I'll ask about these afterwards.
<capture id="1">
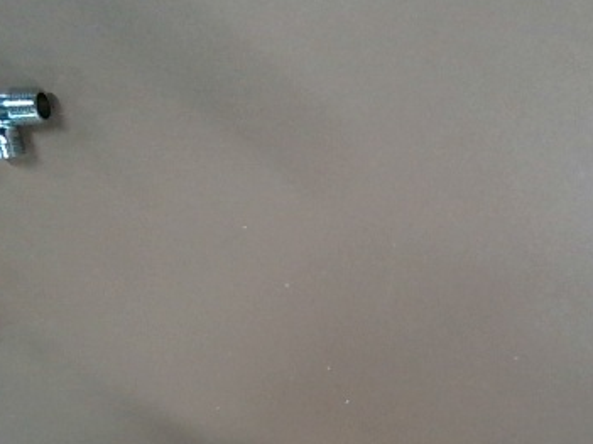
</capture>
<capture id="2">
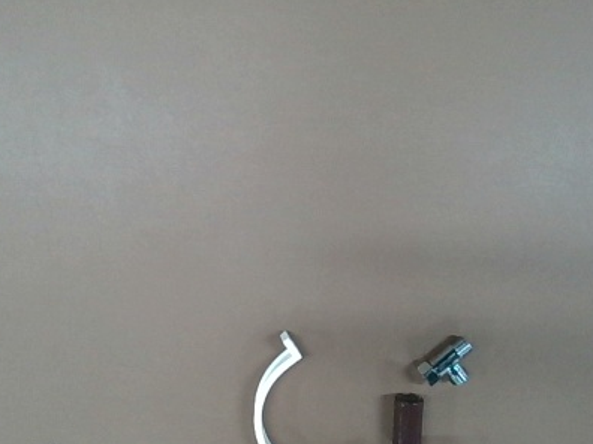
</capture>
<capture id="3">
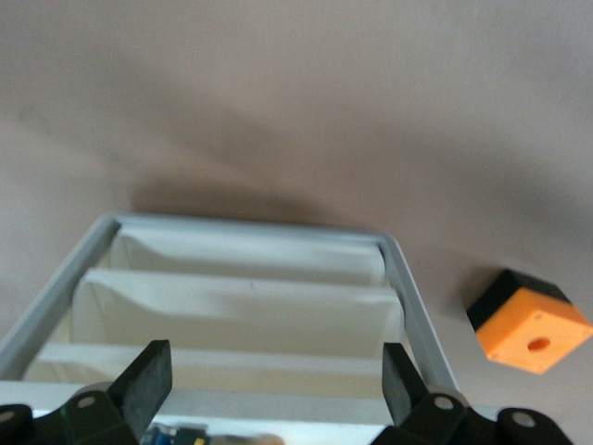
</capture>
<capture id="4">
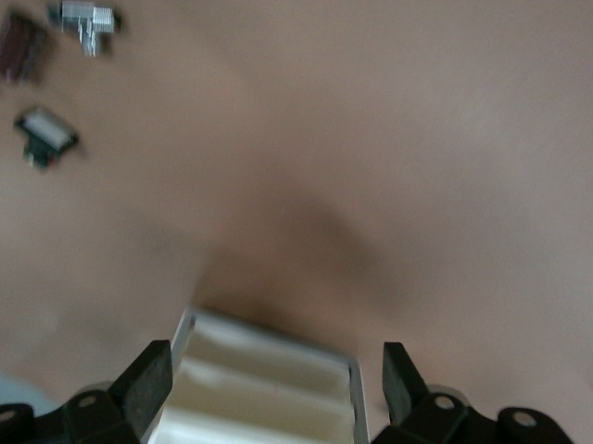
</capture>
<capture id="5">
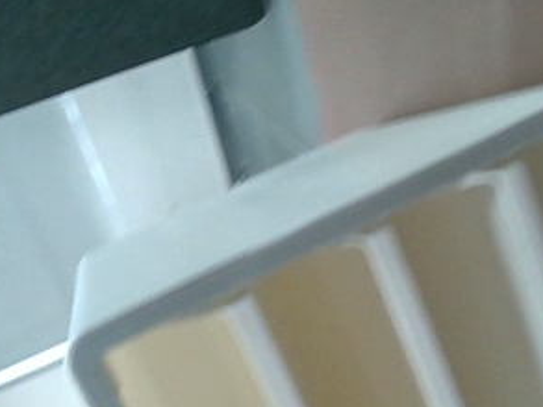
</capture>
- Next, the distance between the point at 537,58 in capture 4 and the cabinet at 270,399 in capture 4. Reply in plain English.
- Measured point to point, the point at 537,58 in capture 4 and the cabinet at 270,399 in capture 4 are 49.4 cm apart.
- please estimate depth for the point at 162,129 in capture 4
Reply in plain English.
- The camera depth at the point at 162,129 in capture 4 is 38.4 cm.
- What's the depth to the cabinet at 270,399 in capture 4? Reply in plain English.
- Looking through the camera, the cabinet at 270,399 in capture 4 is about 48.8 cm away.
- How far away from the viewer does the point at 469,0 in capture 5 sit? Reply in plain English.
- The estimated depth of the point at 469,0 in capture 5 from the camera is 46.2 cm.
